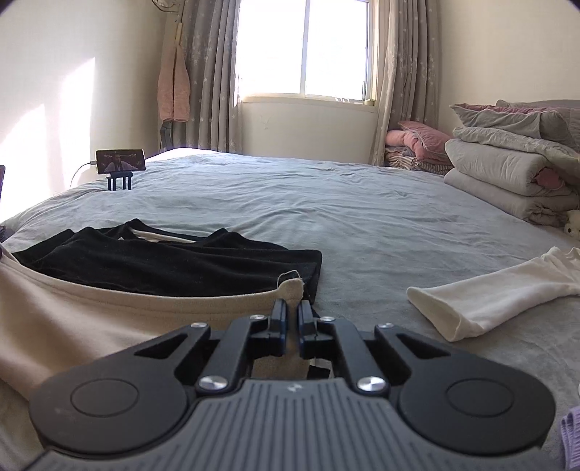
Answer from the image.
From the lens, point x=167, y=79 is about 1.9 metres away.
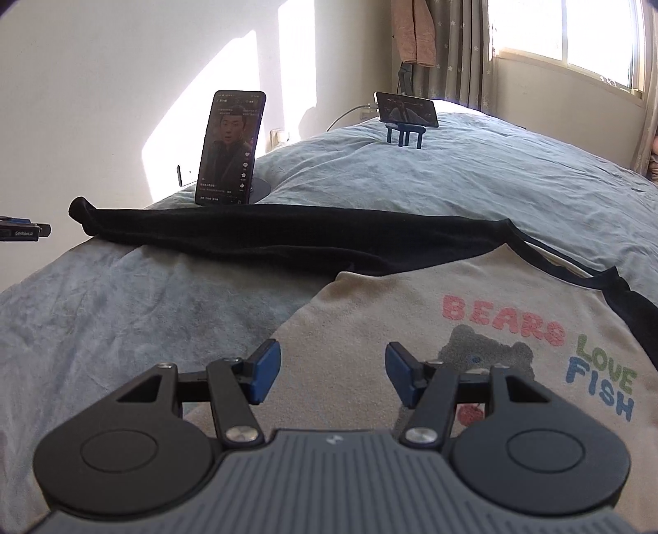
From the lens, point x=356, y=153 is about 0.5 metres away.
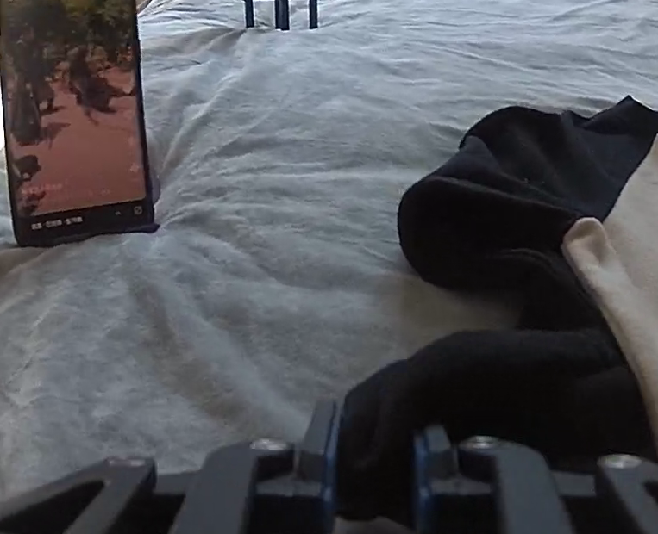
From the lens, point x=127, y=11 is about 0.3 metres away.
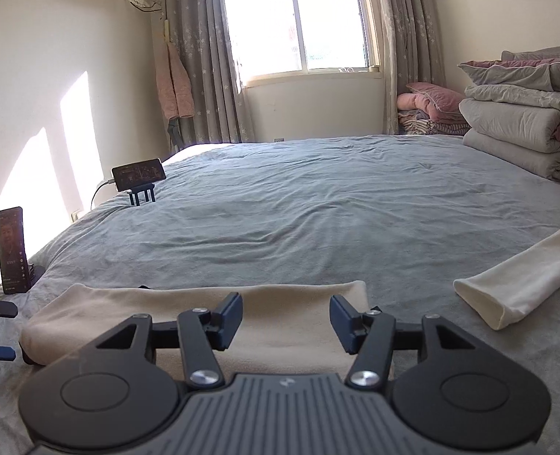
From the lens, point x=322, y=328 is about 0.2 metres away.
